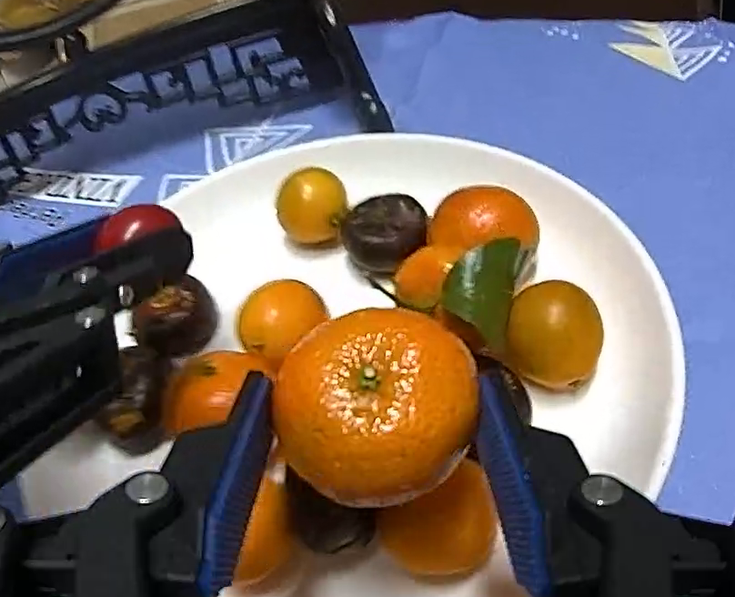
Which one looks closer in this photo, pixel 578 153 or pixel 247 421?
pixel 247 421

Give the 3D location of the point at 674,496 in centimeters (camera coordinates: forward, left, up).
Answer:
(16.3, -10.4, -7.1)

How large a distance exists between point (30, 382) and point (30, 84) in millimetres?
347

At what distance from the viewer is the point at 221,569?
73mm

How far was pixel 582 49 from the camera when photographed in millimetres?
381

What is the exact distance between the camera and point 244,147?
0.373 meters

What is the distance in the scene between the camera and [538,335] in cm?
17.8

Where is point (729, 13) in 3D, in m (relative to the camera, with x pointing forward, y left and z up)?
(0.693, -0.604, 0.455)

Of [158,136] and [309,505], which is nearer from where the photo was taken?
[309,505]

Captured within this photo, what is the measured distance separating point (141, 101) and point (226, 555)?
0.363m

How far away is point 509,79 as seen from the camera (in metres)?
0.368

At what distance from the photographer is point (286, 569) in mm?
167

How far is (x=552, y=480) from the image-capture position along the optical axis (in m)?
0.083

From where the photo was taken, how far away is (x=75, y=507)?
176 mm

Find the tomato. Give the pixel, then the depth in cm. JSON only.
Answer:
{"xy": [135, 227], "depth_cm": 16.9}

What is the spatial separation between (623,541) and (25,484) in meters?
0.191

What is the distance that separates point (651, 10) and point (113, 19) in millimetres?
1175

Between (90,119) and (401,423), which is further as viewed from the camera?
(90,119)
